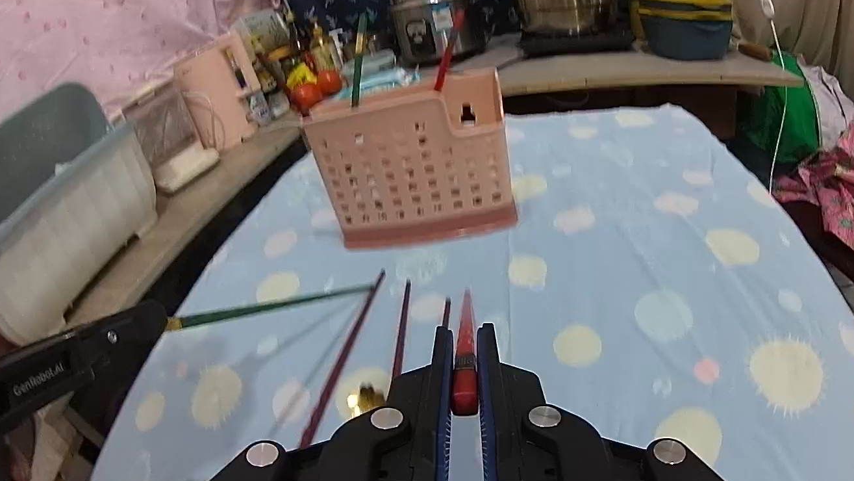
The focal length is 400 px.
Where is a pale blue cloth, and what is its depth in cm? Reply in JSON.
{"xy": [664, 300], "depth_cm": 28.4}
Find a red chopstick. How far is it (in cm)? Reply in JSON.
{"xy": [350, 341], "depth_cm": 31.8}
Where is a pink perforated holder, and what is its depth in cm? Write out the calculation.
Position in the image: (415, 165)
Endpoints: (322, 179), (506, 145)
Size in pixels = sqrt((506 - 322)^2 + (179 - 145)^2) = 187 px
True size ≈ 18.1 cm
Depth = focal length * true size / size in pixels = 400 * 18.1 / 187 = 38.7 cm
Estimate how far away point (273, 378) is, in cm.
29.8
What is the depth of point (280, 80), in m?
1.06
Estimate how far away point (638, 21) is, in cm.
89.4
